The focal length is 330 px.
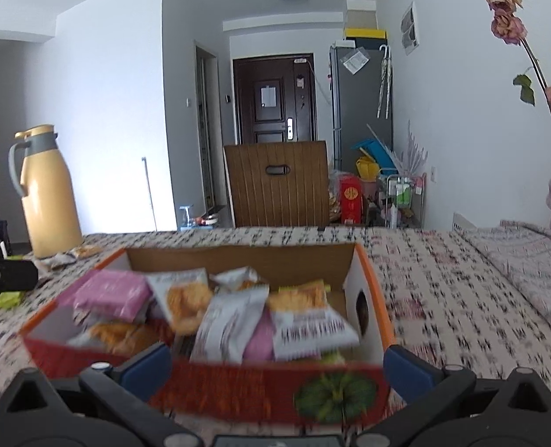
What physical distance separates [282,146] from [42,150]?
86.6 cm

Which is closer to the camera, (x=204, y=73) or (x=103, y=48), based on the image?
(x=103, y=48)

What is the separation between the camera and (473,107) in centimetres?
115.5

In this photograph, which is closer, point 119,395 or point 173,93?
point 119,395

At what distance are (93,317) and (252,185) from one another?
3.265 feet

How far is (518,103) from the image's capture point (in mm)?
794

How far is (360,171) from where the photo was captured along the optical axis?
8.632 feet

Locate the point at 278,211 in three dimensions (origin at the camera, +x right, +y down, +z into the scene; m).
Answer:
(0.012, -0.045, 1.250)

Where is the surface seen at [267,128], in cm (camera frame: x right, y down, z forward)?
(-11.9, -142.6, 476.4)

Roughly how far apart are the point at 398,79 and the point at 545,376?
9.046 ft

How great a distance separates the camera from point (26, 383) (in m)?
0.059

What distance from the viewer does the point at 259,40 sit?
4.320 meters

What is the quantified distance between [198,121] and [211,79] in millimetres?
869

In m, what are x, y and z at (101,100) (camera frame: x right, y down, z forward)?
(-1.642, -1.232, 2.646)

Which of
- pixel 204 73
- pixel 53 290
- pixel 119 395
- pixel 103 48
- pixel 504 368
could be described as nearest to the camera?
pixel 119 395

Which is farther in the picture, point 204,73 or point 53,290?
point 204,73

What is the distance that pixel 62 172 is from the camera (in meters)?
0.646

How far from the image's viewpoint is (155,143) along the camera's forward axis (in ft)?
8.973

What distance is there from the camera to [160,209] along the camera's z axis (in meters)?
2.909

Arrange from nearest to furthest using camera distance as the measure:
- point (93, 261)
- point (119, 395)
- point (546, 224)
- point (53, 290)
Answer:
1. point (119, 395)
2. point (53, 290)
3. point (93, 261)
4. point (546, 224)

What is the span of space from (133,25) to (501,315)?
3292 millimetres

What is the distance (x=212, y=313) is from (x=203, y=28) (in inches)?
162.10

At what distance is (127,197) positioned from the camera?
2.902m
